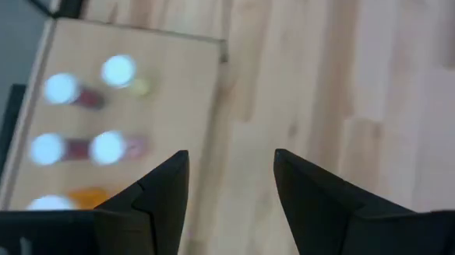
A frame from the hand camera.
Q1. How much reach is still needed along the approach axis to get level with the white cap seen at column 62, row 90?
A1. Approx. 11.3 cm

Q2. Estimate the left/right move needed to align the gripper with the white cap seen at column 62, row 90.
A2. 13.5 cm to the left

